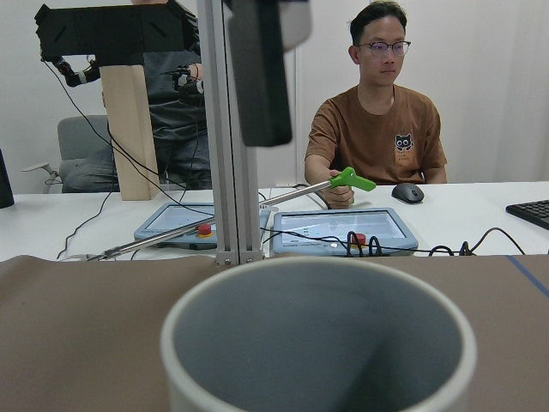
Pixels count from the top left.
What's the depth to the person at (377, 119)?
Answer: Maybe 56.8 inches.
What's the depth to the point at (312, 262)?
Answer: Maybe 5.8 inches.
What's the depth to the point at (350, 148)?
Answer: Maybe 57.5 inches.
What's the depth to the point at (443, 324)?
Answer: Maybe 4.8 inches.
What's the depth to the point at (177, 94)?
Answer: Maybe 60.7 inches.
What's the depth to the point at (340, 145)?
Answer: Maybe 57.1 inches.
